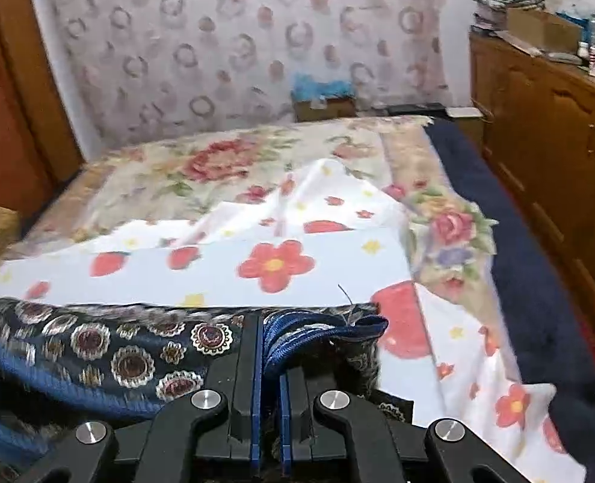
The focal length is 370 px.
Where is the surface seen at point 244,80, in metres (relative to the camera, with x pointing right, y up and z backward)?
(-0.294, 0.927, -1.999)

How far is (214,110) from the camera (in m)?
2.10

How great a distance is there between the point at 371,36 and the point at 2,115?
71.98 inches

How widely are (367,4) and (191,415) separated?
2132 millimetres

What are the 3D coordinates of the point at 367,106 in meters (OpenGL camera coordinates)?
(0.414, 0.776, -2.040)

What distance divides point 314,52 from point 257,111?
1.606 feet

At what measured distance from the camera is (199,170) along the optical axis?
1276 millimetres

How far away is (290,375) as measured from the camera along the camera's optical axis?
9.9cm

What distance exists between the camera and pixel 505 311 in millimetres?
636

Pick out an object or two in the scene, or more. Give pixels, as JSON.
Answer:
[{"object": "cloth", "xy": [127, 353]}, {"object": "wooden sideboard", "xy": [590, 142]}]

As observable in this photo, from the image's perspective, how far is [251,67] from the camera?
1.95 m

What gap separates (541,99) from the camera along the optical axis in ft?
4.01

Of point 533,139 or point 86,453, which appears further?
point 533,139

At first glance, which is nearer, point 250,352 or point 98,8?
point 250,352

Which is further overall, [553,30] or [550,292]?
[553,30]

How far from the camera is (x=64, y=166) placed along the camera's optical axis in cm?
137.7

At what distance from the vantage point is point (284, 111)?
2111mm

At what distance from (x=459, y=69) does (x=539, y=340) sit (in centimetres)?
184.6
